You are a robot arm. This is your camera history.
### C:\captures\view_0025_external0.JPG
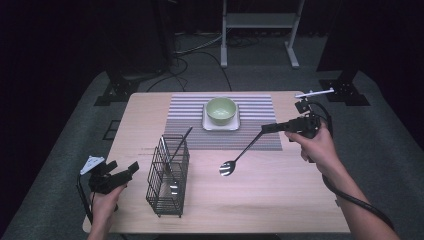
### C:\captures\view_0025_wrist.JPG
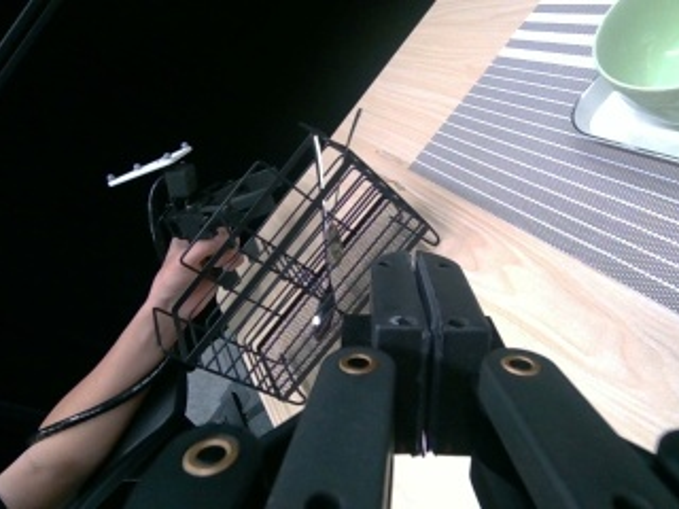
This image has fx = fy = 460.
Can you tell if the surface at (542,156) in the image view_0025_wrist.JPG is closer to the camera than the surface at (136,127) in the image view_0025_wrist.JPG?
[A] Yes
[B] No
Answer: [A]
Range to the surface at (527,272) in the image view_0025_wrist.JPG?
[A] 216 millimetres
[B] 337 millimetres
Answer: [B]
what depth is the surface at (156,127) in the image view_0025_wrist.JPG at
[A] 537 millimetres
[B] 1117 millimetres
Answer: [B]
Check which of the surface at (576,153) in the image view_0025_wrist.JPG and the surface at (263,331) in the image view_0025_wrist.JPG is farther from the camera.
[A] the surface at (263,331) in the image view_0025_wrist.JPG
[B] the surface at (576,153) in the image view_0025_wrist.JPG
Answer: [A]
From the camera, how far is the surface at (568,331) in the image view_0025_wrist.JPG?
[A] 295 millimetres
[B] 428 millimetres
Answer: [A]
